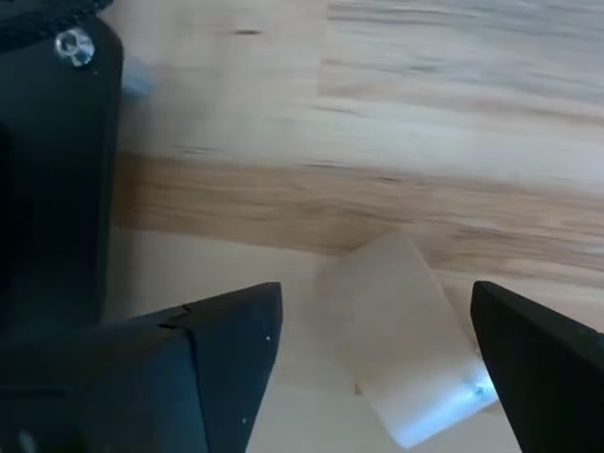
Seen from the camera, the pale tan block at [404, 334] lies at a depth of 12 centimeters.
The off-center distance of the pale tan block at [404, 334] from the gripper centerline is 1 centimeter right.
